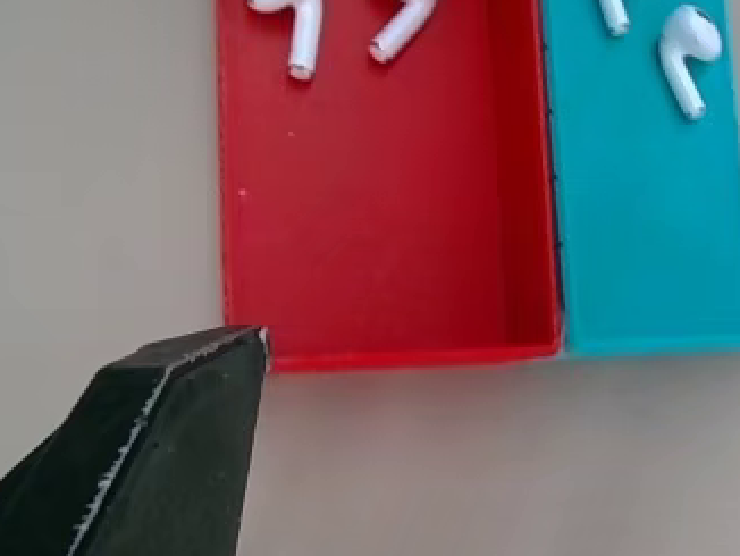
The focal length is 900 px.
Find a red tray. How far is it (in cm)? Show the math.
Location: (384, 191)
Edge pixels: (218, 67), (540, 58)
Span in pixels = √((540 − 218)² + (67 − 58)²) = 322 px
Actual span ≈ 7.9 cm
Distance = focal length × actual span / span in pixels = 900 × 7.9 / 322 = 22.1 cm
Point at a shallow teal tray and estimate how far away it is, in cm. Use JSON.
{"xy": [650, 180], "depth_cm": 25.1}
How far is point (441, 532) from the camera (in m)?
0.22
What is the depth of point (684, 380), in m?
0.25
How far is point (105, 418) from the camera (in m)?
0.07
